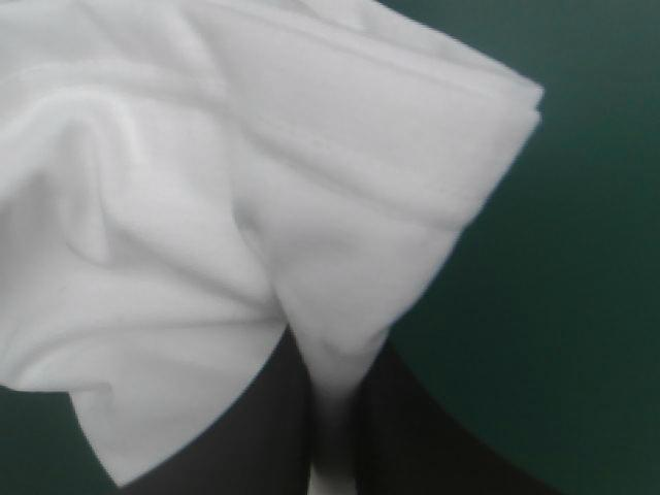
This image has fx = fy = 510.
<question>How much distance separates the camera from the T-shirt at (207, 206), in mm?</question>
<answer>It's about 152 mm away.</answer>
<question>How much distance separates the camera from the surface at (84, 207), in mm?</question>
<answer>It's about 159 mm away.</answer>
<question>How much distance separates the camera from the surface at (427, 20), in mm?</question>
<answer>It's about 135 mm away.</answer>
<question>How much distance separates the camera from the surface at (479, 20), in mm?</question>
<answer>It's about 134 mm away.</answer>
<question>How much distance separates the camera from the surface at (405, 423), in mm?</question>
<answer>It's about 77 mm away.</answer>
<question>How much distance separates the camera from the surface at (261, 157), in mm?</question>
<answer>It's about 147 mm away.</answer>
